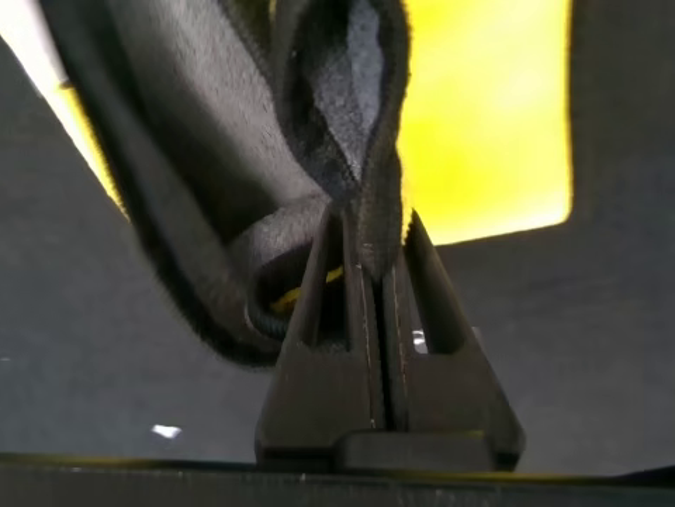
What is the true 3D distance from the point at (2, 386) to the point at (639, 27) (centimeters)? about 37.8 cm
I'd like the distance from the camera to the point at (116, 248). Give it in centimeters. about 22.7 cm
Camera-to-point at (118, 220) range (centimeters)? about 22.0 cm
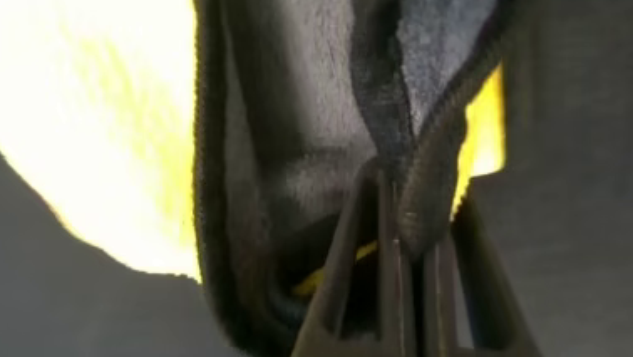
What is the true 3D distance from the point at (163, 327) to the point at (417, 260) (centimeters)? about 15.4 cm
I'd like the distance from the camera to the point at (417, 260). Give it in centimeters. about 10.4 cm
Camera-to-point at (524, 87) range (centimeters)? about 17.0 cm
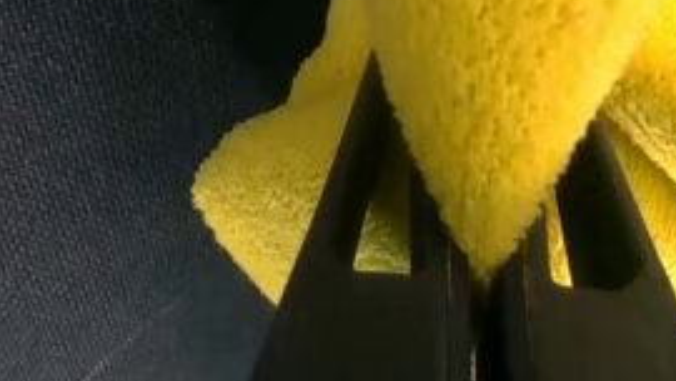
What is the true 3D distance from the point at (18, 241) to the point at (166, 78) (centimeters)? about 4.1 cm
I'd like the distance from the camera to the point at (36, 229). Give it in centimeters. about 14.8 cm
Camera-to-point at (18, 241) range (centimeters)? about 14.8 cm
